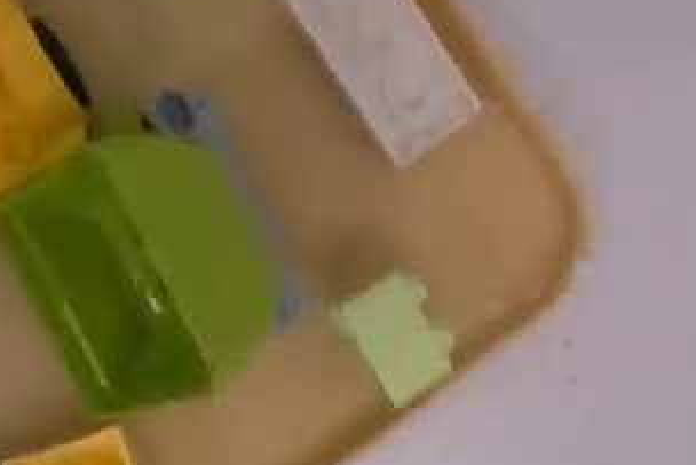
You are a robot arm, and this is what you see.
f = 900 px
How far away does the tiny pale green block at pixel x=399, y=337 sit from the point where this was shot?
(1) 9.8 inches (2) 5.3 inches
(1) 9.8 inches
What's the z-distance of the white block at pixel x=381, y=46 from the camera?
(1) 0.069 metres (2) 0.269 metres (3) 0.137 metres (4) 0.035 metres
(2) 0.269 metres
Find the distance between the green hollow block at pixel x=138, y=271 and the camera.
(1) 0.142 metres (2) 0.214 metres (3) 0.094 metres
(2) 0.214 metres
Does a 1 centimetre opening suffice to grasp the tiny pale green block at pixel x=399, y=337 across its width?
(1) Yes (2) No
(2) No
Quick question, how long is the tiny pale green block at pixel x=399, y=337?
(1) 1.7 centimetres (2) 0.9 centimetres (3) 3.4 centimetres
(3) 3.4 centimetres
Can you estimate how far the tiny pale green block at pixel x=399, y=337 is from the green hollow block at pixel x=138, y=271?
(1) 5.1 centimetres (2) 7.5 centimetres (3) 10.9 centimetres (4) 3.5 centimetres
(2) 7.5 centimetres
